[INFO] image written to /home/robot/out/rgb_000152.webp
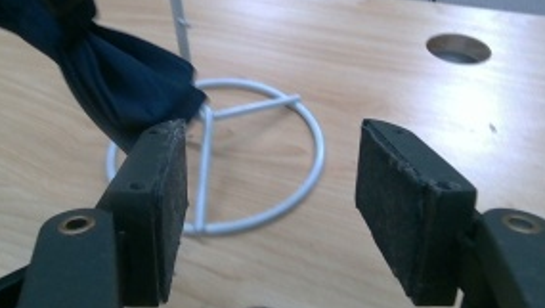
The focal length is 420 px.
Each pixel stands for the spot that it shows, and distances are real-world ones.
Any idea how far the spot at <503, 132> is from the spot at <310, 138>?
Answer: 0.124 m
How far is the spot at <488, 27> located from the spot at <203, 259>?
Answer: 0.326 m
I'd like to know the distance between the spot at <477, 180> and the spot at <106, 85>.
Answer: 0.208 m
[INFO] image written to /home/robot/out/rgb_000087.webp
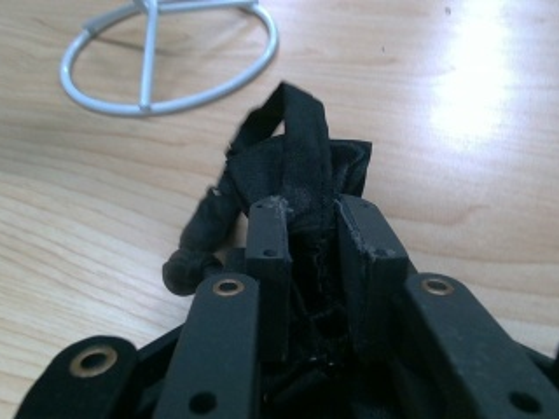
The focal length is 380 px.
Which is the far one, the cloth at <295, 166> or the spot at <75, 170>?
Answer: the spot at <75, 170>
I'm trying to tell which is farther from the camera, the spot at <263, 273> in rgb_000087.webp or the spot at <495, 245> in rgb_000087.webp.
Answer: the spot at <495, 245> in rgb_000087.webp
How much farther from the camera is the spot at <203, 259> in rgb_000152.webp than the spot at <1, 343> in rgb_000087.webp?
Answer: 0.078 m
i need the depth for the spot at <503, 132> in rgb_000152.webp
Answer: 0.277 m
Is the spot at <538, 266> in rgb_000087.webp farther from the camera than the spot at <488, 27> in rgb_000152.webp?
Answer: no
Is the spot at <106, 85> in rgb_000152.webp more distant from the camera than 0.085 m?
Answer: yes
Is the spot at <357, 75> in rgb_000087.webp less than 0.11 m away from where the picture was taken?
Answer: no
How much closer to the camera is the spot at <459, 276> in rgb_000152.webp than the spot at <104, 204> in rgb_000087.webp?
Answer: 0.093 m
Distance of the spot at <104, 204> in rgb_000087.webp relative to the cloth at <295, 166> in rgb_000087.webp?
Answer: 0.103 m
